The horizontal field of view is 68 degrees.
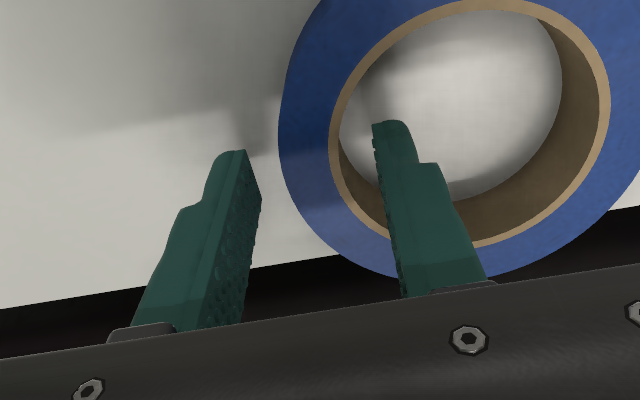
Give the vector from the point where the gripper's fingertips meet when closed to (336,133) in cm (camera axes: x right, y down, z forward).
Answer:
(0.7, -0.8, -1.3)

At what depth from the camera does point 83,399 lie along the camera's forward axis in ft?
0.206

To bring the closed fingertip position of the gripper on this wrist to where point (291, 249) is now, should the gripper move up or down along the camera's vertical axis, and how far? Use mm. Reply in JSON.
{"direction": "down", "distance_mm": 32}

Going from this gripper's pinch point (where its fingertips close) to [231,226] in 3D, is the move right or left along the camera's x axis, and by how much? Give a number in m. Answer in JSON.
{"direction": "left", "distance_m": 0.020}

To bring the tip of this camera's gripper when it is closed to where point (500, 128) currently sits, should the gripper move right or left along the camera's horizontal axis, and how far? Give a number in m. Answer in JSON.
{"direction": "right", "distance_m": 0.065}

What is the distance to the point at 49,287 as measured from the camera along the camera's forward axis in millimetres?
208

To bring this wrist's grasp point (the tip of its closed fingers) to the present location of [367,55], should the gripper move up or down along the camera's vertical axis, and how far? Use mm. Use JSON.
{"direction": "up", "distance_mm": 27}

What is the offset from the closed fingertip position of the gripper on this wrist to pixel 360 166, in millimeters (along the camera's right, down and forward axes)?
(17, 0, 22)

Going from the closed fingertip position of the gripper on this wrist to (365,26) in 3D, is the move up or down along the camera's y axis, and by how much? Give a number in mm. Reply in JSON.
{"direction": "up", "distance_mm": 33}

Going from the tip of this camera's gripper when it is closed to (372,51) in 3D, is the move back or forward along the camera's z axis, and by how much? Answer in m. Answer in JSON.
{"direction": "back", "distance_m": 0.026}

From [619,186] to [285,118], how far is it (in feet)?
0.351

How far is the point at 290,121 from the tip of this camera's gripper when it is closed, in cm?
1.9

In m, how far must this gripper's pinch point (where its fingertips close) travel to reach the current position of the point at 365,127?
0.026

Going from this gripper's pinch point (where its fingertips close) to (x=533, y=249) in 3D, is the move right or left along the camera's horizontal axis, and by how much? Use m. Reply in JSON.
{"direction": "right", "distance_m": 0.076}

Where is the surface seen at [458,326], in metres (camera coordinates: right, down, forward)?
(0.018, 0.016, 0.060)

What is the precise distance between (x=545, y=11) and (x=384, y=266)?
0.093 m

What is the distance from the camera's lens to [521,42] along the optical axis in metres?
0.150

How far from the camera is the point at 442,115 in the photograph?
0.536 ft

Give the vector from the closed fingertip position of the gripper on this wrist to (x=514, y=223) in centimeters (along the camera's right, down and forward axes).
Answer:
(6.8, 2.0, 0.8)
